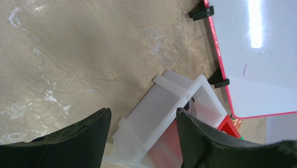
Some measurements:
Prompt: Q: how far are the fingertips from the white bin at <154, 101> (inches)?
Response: around 3.2 inches

